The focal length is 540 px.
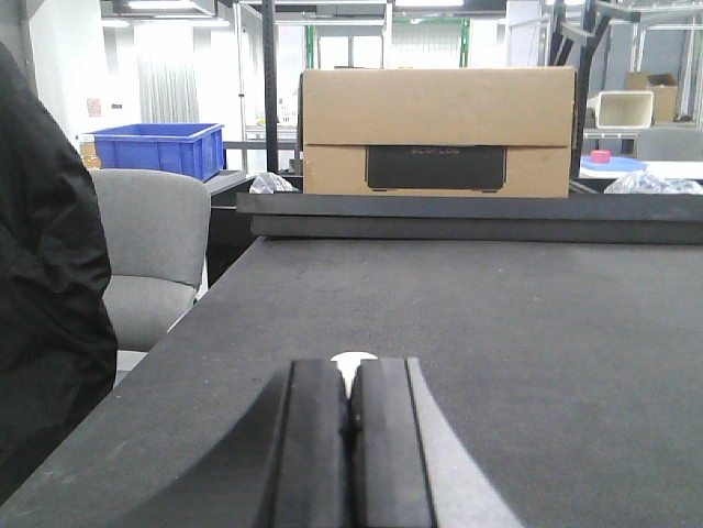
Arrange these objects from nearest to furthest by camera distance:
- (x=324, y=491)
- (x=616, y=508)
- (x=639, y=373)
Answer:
(x=324, y=491), (x=616, y=508), (x=639, y=373)

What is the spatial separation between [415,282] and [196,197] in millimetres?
591

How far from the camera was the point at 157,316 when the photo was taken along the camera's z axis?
3.859ft

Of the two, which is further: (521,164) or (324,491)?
(521,164)

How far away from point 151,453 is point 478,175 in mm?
711

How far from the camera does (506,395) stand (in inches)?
18.12

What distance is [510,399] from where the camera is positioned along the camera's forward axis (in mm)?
452

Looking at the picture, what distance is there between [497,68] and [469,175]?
0.188 meters

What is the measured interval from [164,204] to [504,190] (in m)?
0.700

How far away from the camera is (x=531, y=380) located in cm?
48.5

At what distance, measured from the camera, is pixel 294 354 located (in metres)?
0.539

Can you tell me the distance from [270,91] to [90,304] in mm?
1110

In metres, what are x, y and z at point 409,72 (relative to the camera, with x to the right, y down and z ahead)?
(0.120, -0.288, 0.935)

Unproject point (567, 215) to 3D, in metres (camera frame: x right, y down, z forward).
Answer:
(0.383, -0.041, 0.917)

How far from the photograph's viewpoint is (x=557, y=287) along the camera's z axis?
0.718 m

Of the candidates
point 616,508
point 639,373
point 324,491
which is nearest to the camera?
point 324,491

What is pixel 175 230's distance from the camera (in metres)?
1.160

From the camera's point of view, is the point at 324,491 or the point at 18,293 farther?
the point at 18,293

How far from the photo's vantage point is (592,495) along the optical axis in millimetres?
345

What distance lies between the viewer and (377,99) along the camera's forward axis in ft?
3.043

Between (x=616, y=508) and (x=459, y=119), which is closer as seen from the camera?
(x=616, y=508)

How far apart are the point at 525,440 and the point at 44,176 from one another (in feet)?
2.012

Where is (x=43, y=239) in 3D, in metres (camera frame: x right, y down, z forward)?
(-0.369, -0.001, 0.684)
